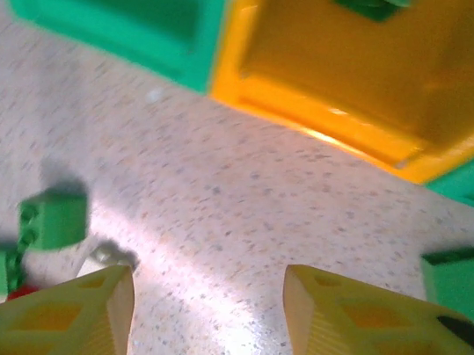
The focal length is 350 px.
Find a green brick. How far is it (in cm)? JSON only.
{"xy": [54, 217], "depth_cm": 21.3}
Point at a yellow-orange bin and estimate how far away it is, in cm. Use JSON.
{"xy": [388, 90], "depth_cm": 19.5}
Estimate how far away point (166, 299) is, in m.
0.24
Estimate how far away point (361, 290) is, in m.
0.07
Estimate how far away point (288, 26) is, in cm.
19.8
